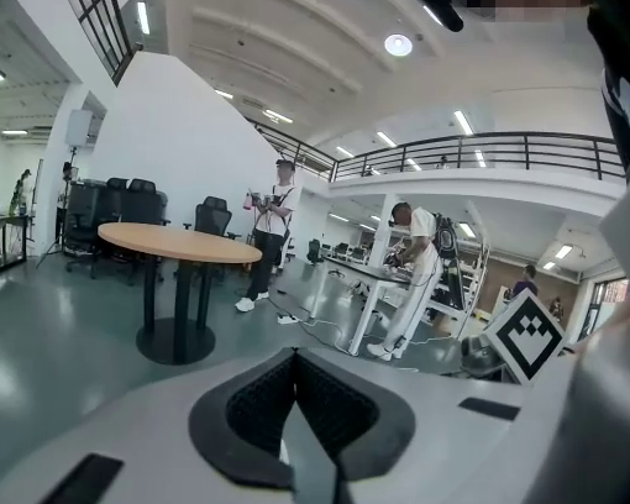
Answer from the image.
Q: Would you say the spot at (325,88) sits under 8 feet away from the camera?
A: nope
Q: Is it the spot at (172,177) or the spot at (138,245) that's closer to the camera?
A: the spot at (138,245)
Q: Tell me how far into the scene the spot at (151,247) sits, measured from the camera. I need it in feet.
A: Close to 2 feet.
